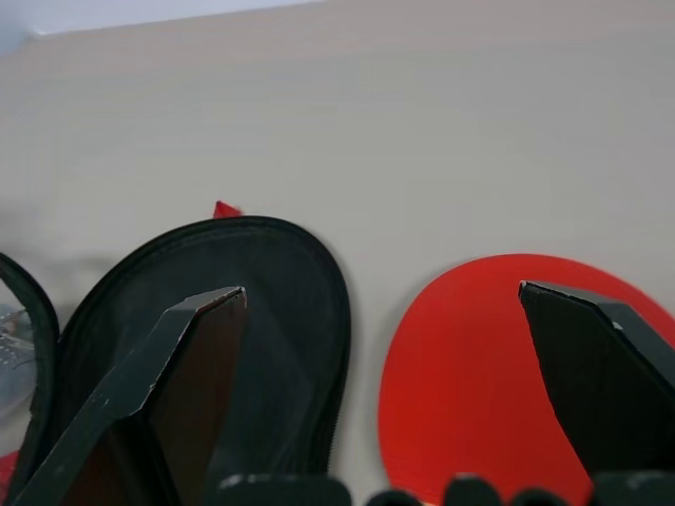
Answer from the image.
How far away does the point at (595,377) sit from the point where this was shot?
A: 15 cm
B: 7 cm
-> B
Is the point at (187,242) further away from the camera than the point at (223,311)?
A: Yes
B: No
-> A
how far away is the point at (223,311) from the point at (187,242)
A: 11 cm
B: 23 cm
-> B
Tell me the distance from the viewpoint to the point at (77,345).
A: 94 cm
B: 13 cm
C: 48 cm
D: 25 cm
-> D
